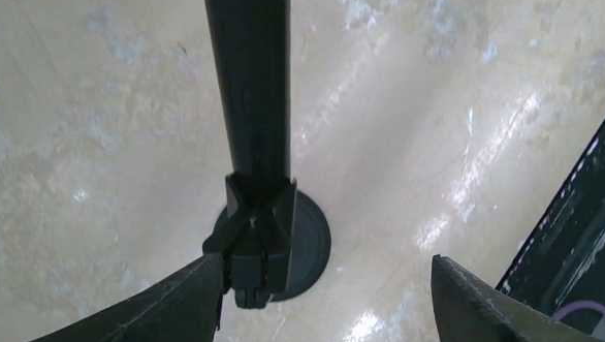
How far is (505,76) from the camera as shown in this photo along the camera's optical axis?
42.8cm

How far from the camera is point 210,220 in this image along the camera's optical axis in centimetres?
42.3

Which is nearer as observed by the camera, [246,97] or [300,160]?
[246,97]

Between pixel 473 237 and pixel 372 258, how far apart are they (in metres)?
0.104

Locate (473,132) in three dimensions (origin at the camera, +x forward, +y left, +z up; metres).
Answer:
(0.427, -0.170, 0.038)

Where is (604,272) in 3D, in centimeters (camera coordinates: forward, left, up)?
(41.9, -31.0, -10.3)

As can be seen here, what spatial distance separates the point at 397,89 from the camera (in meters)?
0.427

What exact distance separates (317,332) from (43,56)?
35.4cm

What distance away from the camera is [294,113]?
0.426m

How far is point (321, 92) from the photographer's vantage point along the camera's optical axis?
1.398ft

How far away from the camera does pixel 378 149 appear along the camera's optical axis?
42.6 centimetres

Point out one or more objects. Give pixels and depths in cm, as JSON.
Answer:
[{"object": "microphone", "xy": [249, 75], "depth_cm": 20.0}]

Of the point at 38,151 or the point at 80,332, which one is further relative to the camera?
the point at 38,151

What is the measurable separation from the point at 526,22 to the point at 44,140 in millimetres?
470

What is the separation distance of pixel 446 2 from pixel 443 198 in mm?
192

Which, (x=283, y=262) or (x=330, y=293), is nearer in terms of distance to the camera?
(x=283, y=262)

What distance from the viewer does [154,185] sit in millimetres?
424

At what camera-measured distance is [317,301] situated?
0.423 m
